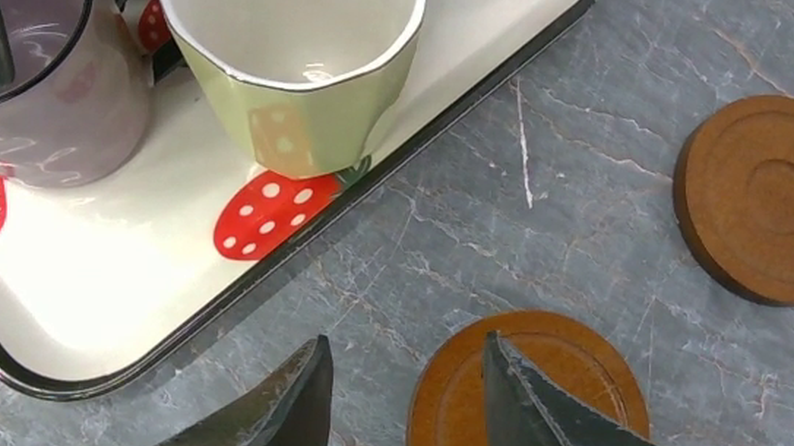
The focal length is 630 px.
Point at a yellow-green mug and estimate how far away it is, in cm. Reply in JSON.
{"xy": [294, 0], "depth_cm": 24.1}
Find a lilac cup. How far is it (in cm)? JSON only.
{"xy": [53, 130], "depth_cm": 22.5}
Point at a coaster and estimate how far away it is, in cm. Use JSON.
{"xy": [775, 182], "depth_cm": 32.1}
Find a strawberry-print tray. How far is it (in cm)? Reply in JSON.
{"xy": [78, 277], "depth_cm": 27.6}
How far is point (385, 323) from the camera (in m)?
0.292
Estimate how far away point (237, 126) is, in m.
0.224
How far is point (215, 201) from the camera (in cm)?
29.0
